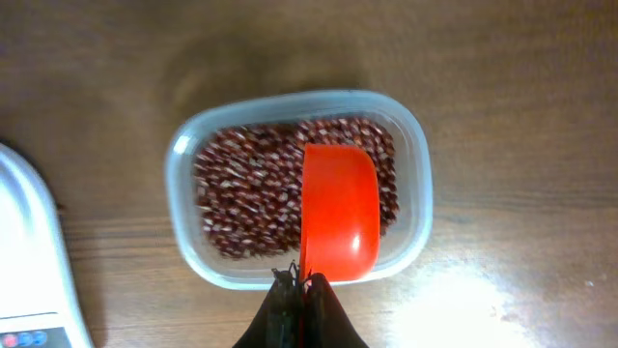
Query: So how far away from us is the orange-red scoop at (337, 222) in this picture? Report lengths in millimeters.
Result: 111 mm
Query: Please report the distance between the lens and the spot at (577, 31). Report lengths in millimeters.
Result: 241 mm
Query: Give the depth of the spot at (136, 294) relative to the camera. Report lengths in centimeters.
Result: 28.5 cm
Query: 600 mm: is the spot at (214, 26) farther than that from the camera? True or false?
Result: false
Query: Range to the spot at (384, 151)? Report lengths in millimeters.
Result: 215 mm
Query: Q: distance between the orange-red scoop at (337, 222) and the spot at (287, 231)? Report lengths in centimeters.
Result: 10.7 cm
